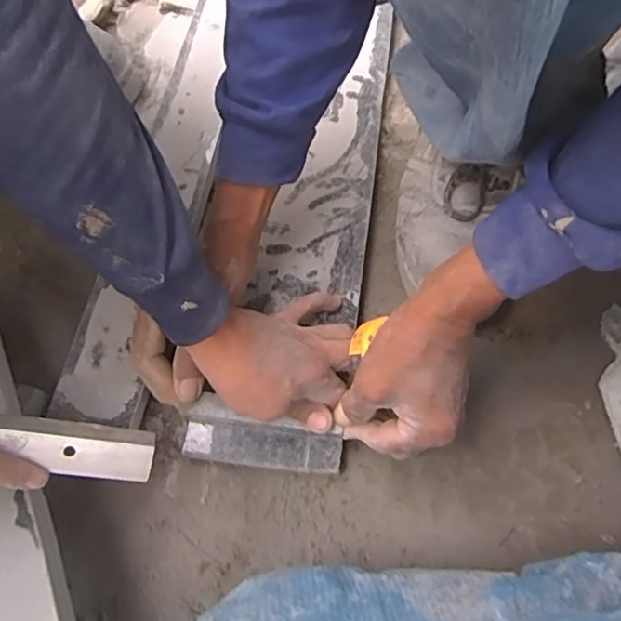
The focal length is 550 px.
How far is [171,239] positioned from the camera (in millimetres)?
316

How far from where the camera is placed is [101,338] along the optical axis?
1.518ft

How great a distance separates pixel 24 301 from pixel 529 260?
426 millimetres

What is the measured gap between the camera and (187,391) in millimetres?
412

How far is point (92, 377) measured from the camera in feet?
1.477

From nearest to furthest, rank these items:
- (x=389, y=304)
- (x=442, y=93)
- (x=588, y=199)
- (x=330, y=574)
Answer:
1. (x=588, y=199)
2. (x=330, y=574)
3. (x=442, y=93)
4. (x=389, y=304)

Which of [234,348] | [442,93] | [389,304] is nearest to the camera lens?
[234,348]

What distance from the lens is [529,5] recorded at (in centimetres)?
18.6

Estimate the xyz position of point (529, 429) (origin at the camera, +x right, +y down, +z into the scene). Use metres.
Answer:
(0.176, 0.096, 0.442)

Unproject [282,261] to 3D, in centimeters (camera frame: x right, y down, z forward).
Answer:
(-2.5, -4.3, 48.7)

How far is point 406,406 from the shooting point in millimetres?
350

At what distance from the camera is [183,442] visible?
42.6 cm

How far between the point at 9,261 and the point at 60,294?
72 millimetres

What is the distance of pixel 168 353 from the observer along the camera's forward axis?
0.417 metres

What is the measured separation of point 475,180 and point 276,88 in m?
0.182

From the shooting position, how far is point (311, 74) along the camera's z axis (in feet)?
1.268

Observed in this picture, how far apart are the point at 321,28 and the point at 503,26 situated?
0.633 feet

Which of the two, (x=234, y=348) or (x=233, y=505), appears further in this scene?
(x=233, y=505)

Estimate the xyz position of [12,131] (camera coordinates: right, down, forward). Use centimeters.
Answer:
(-14.5, -8.7, 26.8)

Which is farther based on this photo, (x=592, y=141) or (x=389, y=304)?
(x=389, y=304)

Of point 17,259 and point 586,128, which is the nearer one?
point 586,128

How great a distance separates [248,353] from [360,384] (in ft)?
0.248

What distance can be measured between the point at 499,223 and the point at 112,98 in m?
0.224
